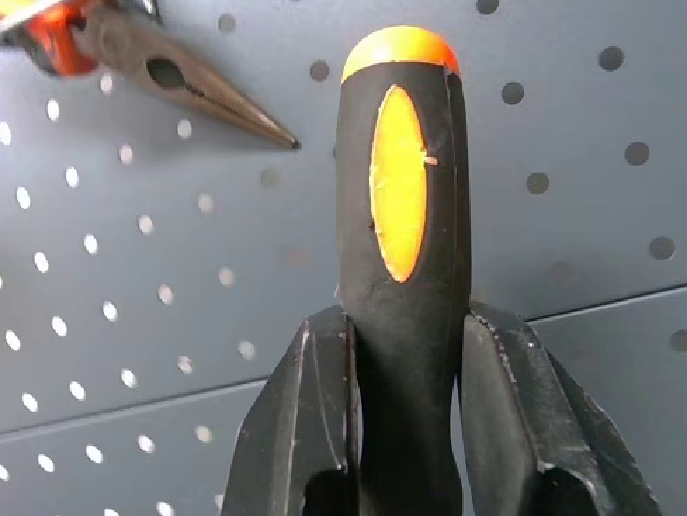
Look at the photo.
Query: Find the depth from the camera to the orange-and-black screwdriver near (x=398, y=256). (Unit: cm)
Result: 8.9 cm.
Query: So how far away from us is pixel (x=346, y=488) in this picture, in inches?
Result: 2.5 in.
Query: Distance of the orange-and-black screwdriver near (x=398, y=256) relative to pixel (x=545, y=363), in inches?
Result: 1.1 in.
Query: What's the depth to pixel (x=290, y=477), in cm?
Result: 6.1 cm.
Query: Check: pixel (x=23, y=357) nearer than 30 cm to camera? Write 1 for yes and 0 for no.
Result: 1
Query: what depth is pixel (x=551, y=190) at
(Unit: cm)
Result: 16.1 cm.
